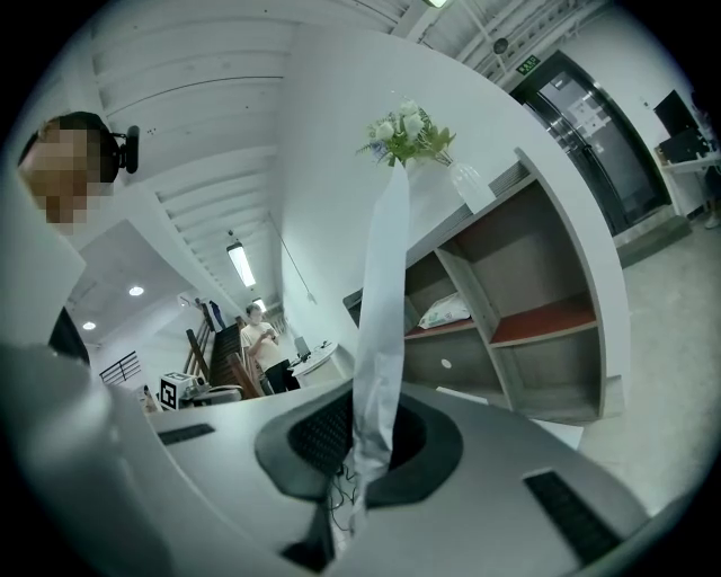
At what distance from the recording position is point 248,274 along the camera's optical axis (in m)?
2.17

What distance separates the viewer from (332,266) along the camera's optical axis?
1123 mm

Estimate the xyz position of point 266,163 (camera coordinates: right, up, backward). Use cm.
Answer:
(-93.6, 124.2, -126.6)

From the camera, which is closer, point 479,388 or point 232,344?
point 479,388

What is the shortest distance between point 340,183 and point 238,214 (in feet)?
5.39

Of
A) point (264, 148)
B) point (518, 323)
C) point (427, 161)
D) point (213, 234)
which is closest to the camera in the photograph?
point (518, 323)

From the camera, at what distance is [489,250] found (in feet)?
1.25

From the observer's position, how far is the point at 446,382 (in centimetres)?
71.0

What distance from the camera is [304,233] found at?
4.155ft

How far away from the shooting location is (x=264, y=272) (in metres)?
2.98

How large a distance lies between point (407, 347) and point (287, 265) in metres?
1.84

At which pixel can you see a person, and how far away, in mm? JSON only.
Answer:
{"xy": [257, 333], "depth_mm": 1862}

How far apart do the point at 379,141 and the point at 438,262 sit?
389mm

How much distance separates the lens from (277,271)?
9.160 ft

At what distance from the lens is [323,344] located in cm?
190.4

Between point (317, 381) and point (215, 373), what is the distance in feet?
11.88

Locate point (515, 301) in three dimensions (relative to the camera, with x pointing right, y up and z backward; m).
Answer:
(0.414, -0.024, -0.370)

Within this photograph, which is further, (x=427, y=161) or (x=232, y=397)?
(x=427, y=161)

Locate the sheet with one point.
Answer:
(383, 305)
